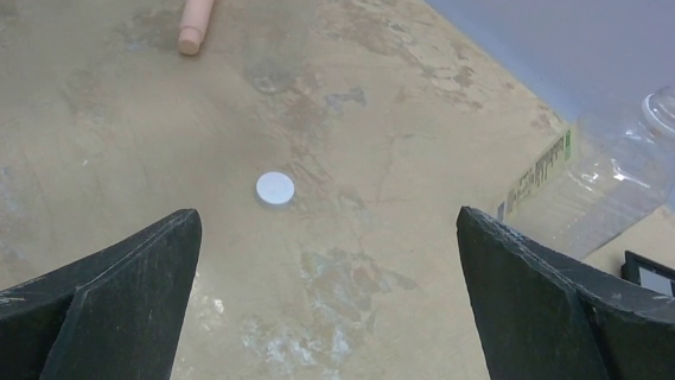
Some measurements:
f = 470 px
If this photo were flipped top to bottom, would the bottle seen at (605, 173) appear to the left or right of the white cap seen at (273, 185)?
right
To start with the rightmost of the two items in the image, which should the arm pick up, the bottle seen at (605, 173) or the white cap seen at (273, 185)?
the bottle
